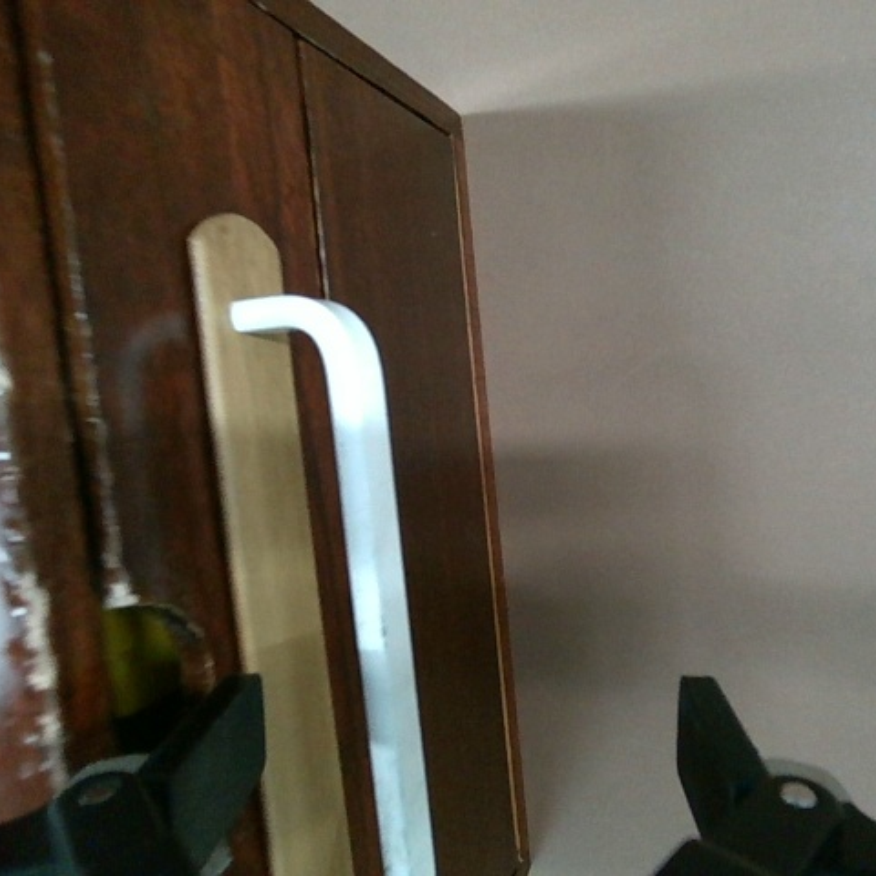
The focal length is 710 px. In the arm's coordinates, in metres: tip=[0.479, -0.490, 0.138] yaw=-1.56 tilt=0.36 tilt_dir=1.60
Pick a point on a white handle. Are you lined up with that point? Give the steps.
White handle: at (340, 336)
Where the gripper would land: (613, 556)
Offset right in the image ≈ -0.024 m
Offset up in the image ≈ 0.087 m
Image right, in the arm's axes = (cos(yaw), sin(yaw)) = (cos(-1.56), sin(-1.56)) = (0.011, -1.000)
Image up, in the arm's axes = (-sin(yaw), cos(yaw)) = (1.000, 0.011)
Move = offset right × image right + offset up × image up = -0.024 × (0.011, -1.000) + 0.087 × (1.000, 0.011) = (0.087, 0.025) m
Goal = tip + move = (0.479, -0.490) + (0.087, 0.025) = (0.566, -0.465) m
Length of the move = √(0.087² + 0.025²) = 0.091 m
Lined up (within 0.02 m)? 0.091 ≥ 0.02, so no
